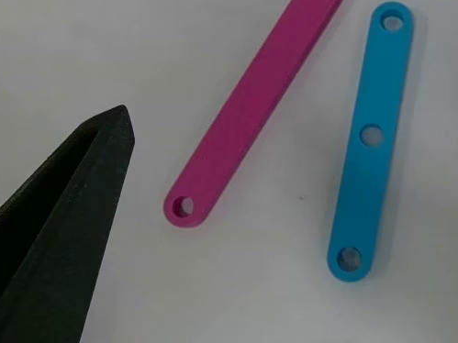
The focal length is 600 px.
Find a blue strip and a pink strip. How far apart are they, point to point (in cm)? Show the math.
Blue strip: pixel (386, 51), depth ≈ 25.0 cm
Pink strip: pixel (272, 70), depth ≈ 25.5 cm
Gap in the image plane ≈ 4.9 cm
Depth gap = 25.5 − 25.0 = 0.5 cm
Distance = √(gap in the image plane² + depth gap²) = √(4.9² + 0.5²) = 4.9 cm
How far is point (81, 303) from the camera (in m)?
0.099
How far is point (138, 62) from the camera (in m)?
0.273
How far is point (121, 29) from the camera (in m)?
0.279
